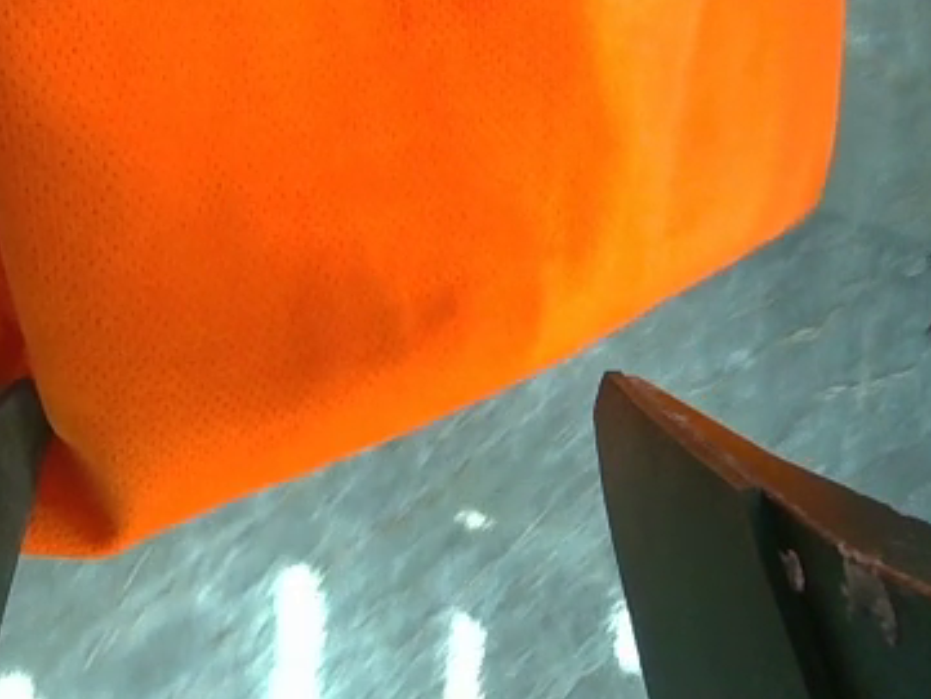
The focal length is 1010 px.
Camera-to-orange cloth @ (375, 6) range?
Roughly 15.7 cm

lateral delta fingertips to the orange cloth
1.0 cm to the right

